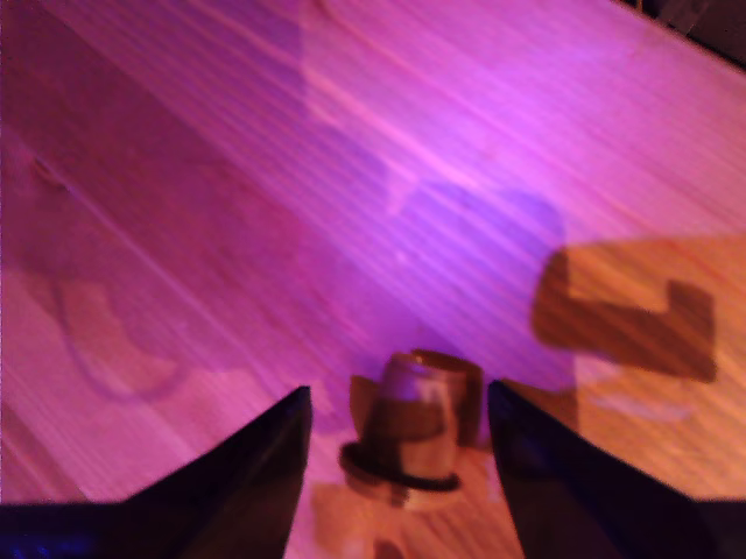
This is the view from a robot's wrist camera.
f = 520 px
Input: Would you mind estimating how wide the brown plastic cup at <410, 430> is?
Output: 2.3cm
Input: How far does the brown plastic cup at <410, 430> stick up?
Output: 1.8cm
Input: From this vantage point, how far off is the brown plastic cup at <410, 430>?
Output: 12.9cm
